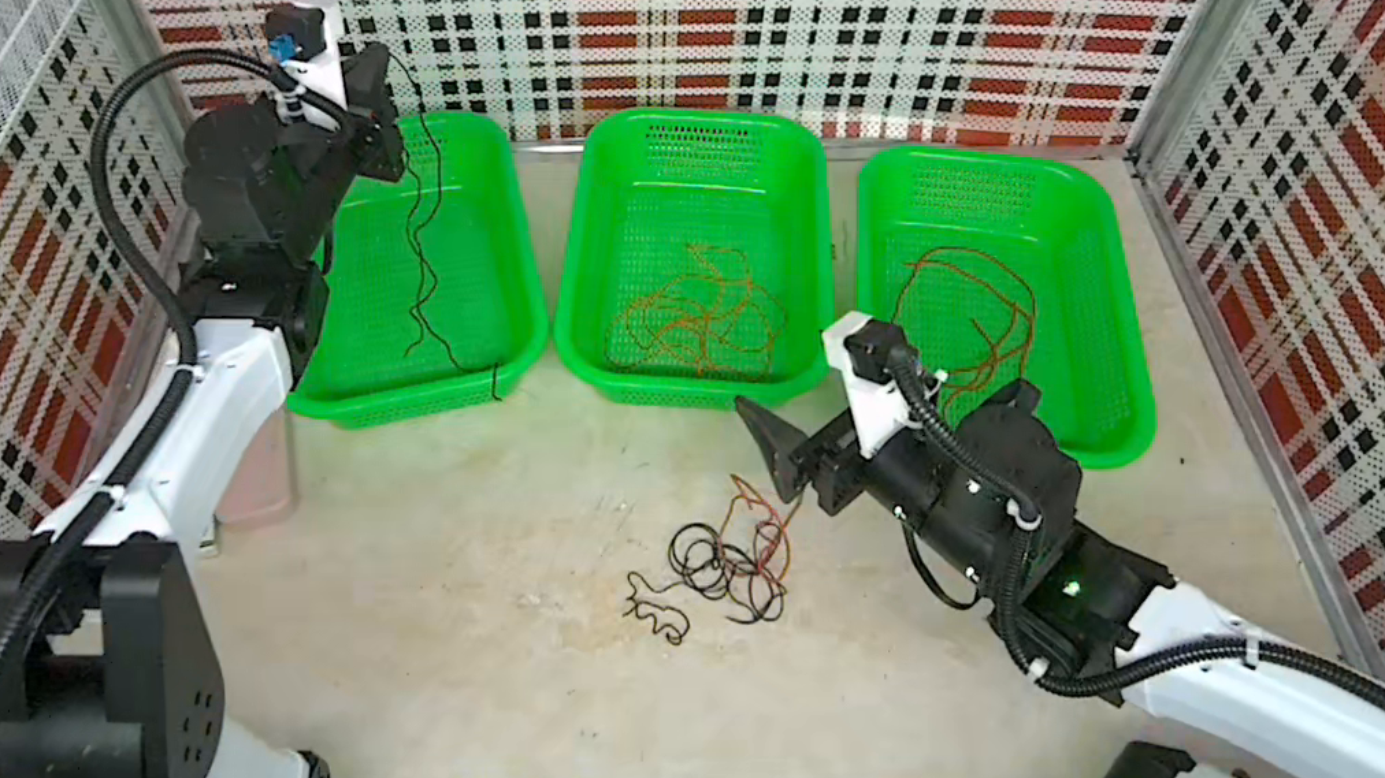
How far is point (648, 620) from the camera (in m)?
0.87
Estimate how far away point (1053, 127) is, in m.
1.25
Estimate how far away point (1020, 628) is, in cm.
58.1
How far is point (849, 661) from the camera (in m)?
0.86
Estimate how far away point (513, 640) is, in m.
0.87
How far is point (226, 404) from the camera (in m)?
0.55
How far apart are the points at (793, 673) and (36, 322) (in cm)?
76.9
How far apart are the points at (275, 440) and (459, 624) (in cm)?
24.8
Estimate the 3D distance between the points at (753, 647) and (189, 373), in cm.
53.7
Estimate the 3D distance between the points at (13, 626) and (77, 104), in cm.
74.4
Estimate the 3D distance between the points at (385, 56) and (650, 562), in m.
0.50
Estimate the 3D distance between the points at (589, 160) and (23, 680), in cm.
76.1
